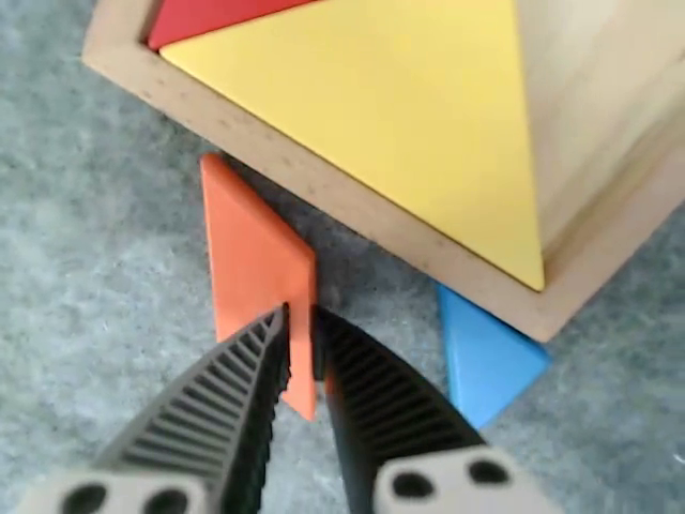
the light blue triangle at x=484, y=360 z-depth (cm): 12.4
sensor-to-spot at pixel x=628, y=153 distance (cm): 10.7
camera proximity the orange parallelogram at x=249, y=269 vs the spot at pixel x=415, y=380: spot at pixel x=415, y=380
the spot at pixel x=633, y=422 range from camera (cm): 13.5
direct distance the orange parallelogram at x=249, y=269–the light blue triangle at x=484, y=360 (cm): 6.4
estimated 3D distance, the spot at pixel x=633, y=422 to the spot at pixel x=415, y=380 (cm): 8.0
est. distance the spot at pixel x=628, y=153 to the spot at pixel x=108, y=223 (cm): 12.6
